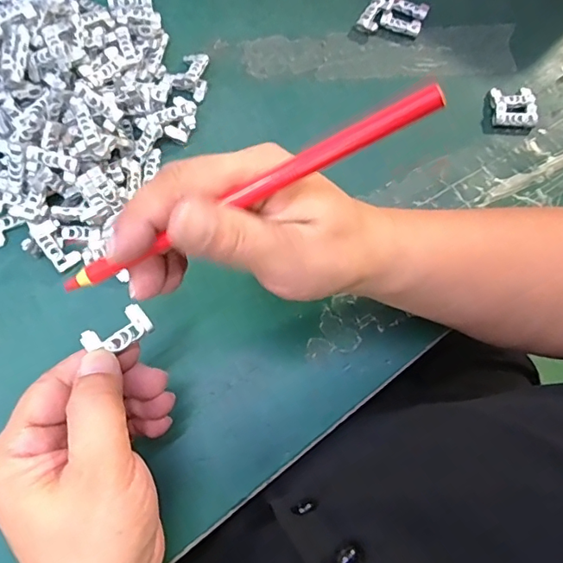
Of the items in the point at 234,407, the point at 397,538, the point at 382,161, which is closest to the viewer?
the point at 397,538

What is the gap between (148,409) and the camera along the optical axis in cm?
23.8

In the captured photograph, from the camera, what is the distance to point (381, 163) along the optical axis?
1.083 feet

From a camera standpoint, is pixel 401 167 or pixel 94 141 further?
pixel 401 167

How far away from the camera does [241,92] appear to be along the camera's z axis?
34.3 centimetres

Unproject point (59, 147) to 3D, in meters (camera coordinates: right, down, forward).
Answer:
(-0.134, -0.081, 0.295)

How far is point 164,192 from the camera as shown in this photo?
183mm

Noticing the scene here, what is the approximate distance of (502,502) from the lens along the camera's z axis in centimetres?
18.0

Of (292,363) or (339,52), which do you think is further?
(339,52)

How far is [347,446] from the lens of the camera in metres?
0.279

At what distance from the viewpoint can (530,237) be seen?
261 mm

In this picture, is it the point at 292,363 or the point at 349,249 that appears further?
the point at 292,363

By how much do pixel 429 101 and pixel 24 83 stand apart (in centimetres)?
24.3

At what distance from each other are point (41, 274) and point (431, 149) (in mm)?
268

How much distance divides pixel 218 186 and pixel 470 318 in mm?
162

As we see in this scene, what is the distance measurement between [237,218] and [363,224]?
2.47 inches

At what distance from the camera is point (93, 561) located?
18.4 centimetres

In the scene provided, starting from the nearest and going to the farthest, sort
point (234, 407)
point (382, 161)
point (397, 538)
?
point (397, 538) → point (234, 407) → point (382, 161)

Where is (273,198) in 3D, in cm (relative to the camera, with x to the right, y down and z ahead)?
(-0.3, -3.3, 19.6)

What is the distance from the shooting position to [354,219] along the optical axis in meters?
0.210

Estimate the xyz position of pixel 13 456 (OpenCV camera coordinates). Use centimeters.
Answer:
(-10.6, 6.9, 19.3)

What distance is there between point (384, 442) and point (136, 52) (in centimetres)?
28.8

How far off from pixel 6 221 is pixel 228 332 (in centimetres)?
15.2
